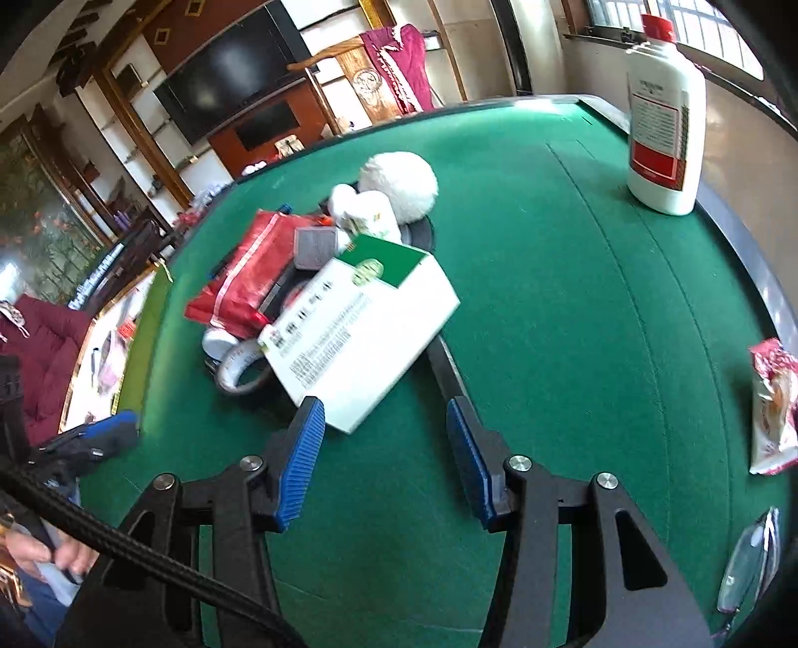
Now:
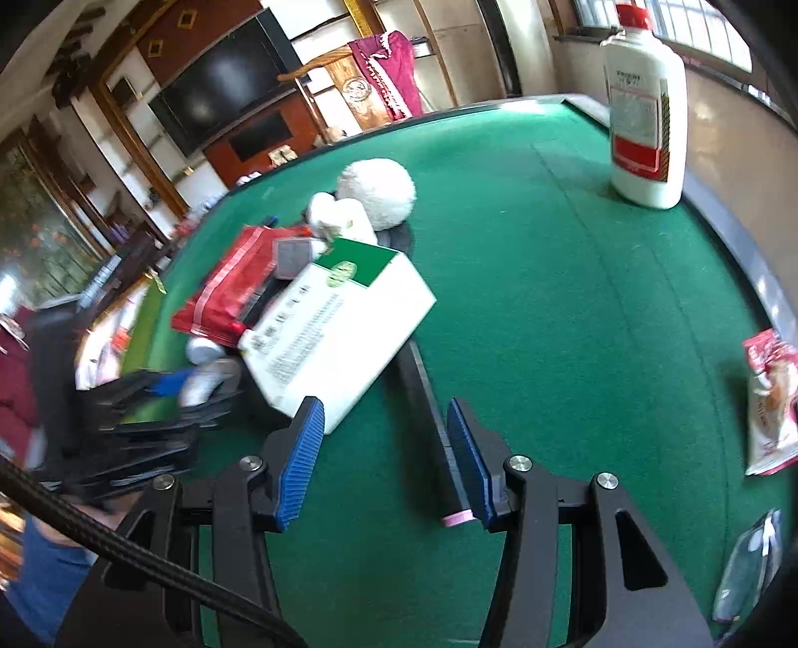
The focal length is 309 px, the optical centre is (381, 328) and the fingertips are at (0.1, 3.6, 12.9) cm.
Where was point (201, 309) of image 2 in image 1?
[220, 299]
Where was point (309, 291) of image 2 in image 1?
[333, 288]
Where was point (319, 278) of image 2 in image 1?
[343, 275]
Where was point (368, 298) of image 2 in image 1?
[397, 298]
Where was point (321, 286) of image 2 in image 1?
[346, 284]
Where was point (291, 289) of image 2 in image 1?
[314, 285]
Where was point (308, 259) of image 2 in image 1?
[330, 251]
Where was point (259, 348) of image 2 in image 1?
[279, 344]
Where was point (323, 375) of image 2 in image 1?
[349, 374]
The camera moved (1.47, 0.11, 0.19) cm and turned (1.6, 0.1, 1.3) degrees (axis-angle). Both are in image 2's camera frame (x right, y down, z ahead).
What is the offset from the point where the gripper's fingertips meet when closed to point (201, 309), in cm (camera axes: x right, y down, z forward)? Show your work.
Match in image 1: (220, 299)
Lens distortion: too large to triangulate
Depth by eye ≈ 22.7 cm
Right of the camera ≈ -15.1 cm
Down from the camera ≈ -1.6 cm
Offset = (right, down, depth) - fingertips = (-15.1, -1.6, 22.7) - (0.1, 3.6, 12.9) = (-15.2, -5.2, 9.8) cm
Would closing now pinch that exact spot? no
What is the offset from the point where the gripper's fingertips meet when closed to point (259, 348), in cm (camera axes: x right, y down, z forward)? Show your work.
Match in image 1: (279, 344)
Lens distortion: too large to triangulate
Depth by eye ≈ 16.4 cm
Right of the camera ≈ -6.9 cm
Down from the camera ≈ 1.1 cm
Offset = (right, down, depth) - fingertips = (-6.9, 1.1, 16.4) - (0.1, 3.6, 12.9) = (-7.0, -2.5, 3.5) cm
Would closing now pinch that exact spot? no
